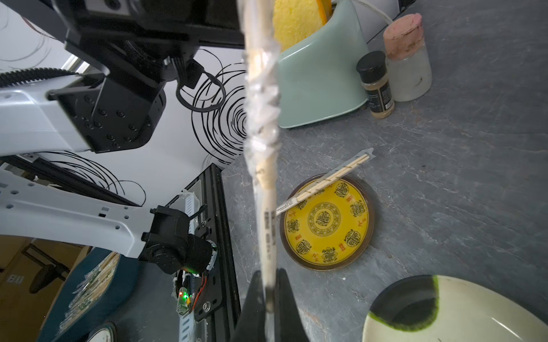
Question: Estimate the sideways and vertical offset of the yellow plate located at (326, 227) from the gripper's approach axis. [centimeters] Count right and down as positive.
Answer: 8.9, 12.2

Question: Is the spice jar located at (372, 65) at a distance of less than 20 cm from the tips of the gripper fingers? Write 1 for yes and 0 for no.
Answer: 0

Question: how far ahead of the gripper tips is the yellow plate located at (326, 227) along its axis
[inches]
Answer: 6.7

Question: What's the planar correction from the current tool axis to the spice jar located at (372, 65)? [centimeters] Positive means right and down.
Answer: 15.3, -9.0

